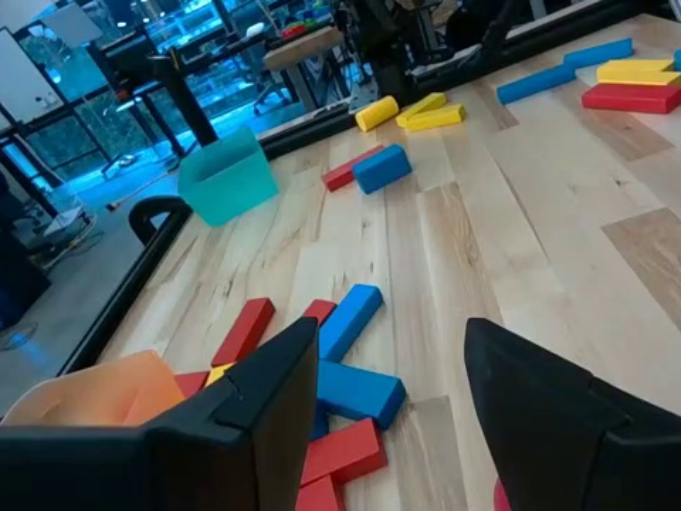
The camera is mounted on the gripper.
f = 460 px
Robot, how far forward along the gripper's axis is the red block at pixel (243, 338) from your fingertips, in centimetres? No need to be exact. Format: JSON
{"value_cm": 24}
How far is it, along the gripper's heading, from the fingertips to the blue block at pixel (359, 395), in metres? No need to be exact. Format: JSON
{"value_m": 0.14}
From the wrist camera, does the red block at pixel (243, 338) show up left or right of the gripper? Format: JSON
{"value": "left"}
